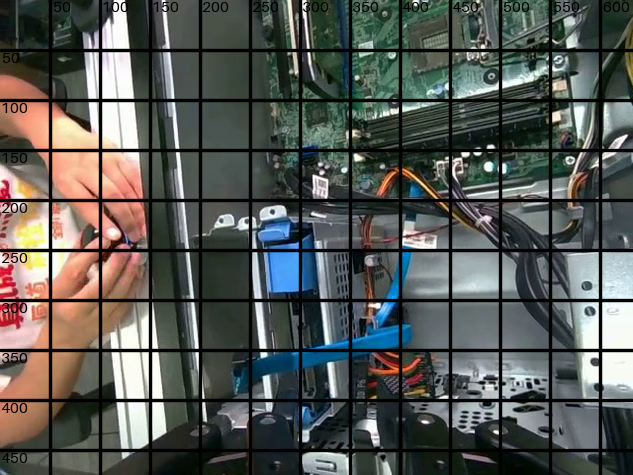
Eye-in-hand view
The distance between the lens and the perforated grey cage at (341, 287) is 0.241 meters.
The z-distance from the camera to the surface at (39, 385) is 0.538 meters.
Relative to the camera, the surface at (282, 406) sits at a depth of 0.124 meters.
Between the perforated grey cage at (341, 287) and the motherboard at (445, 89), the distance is 0.184 meters.
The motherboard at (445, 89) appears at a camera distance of 0.308 meters.
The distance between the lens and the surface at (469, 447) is 0.116 meters.
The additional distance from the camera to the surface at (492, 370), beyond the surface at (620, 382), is 0.163 meters.
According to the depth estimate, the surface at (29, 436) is 0.578 meters from the camera.
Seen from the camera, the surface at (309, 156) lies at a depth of 0.355 meters.
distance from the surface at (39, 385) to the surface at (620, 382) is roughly 0.649 meters
